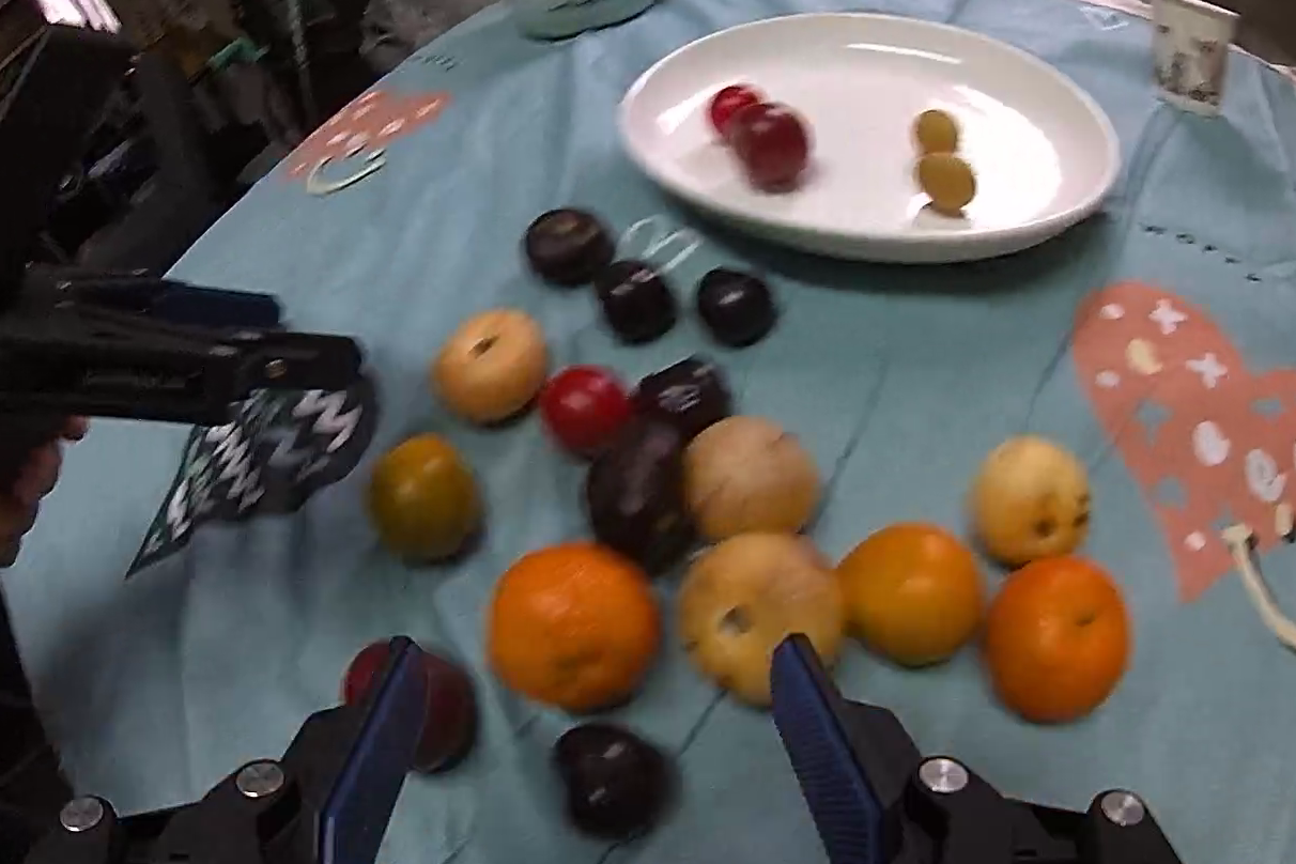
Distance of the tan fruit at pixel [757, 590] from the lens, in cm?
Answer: 16.1
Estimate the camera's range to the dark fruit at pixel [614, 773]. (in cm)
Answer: 15.4
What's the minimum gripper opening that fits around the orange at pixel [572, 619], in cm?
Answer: 4.6
